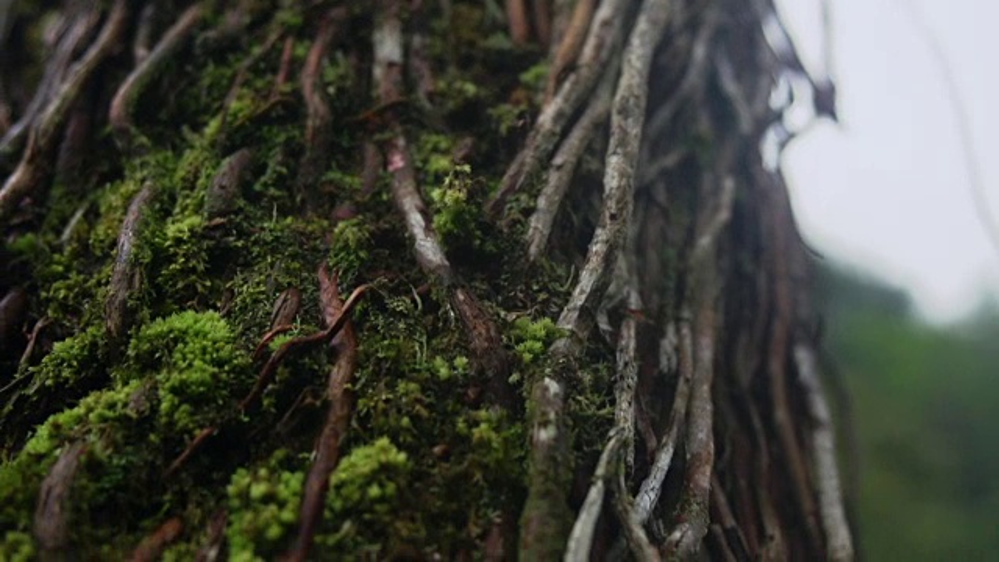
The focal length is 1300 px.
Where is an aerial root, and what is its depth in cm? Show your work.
Position in the image: (671, 426)
Edges: (643, 523), (687, 314)
Apparent span = √((687 − 643)² + (523 − 314)²) = 214 px
True span ≈ 15.2 cm
Depth = focal length × true span ÷ apparent span = 1300 × 15.2 ÷ 214 = 92.3 cm
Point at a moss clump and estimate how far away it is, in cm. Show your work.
Position in the image: (191, 367)
Edges: (163, 319), (219, 420)
Apparent span = √((219 − 163)² + (420 − 319)²) = 115 px
True span ≈ 7.7 cm
Depth = focal length × true span ÷ apparent span = 1300 × 7.7 ÷ 115 = 87.0 cm
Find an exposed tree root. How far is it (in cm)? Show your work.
Position in the image: (568, 166)
Edges: (528, 256), (612, 66)
Apparent span = √((612 − 528)² + (256 − 66)²) = 208 px
True span ≈ 16.4 cm
Depth = focal length × true span ÷ apparent span = 1300 × 16.4 ÷ 208 = 102.5 cm
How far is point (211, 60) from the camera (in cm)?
113.2
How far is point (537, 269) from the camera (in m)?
0.959
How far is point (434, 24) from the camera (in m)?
1.185
